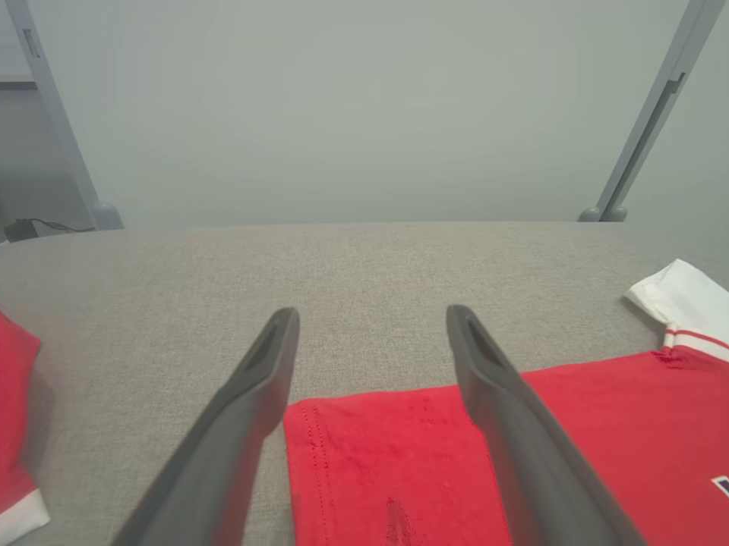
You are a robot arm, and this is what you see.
<question>From where this photo was taken, how far away is point (284,526)? Use cm. Leave out the unit.</question>
<answer>16.7</answer>
<question>Depth of point (724,251) from the viewer? Use cm. Leave out the unit.</question>
<answer>40.2</answer>
<question>Between point (81,396) and point (707,265), which is further from where the shot was taken?</question>
<answer>point (707,265)</answer>
